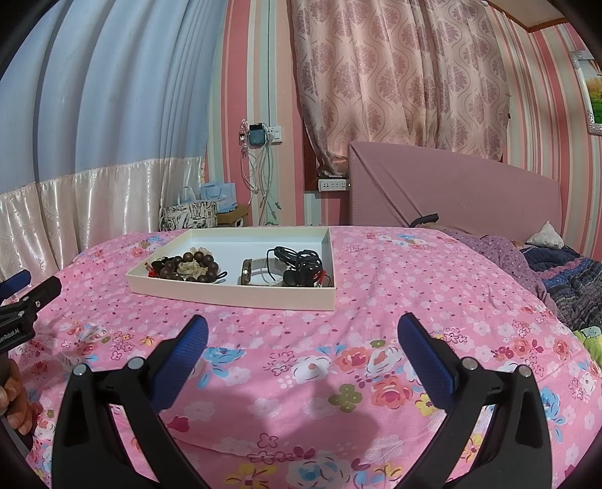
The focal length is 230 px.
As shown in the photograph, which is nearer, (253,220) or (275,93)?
(275,93)

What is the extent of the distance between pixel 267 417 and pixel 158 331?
172mm

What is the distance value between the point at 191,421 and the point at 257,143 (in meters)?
1.197

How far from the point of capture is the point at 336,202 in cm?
121.9

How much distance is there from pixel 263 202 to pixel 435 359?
122.2 cm

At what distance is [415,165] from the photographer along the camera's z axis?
104.6 cm

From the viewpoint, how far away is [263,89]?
101.5 cm

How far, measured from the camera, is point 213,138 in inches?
44.05

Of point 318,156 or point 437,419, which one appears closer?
point 437,419

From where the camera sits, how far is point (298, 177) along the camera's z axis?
1182 mm

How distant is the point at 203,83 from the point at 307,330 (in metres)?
1.309

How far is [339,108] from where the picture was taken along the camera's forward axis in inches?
39.87

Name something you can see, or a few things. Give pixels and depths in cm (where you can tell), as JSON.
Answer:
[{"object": "small pillow", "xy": [545, 234]}, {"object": "pink headboard", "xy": [451, 192], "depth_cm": 105.0}, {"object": "watch", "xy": [250, 272], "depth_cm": 30.9}, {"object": "dark wooden bead bracelet", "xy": [187, 267]}]

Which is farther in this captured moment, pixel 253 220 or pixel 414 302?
pixel 253 220

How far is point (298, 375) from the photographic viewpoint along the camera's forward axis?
18.4 centimetres

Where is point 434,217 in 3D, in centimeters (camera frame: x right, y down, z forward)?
(67.6, -15.1, 103.7)

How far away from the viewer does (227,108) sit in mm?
1057

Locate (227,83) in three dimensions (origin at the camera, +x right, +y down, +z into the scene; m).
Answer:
(-0.410, -0.902, 1.001)
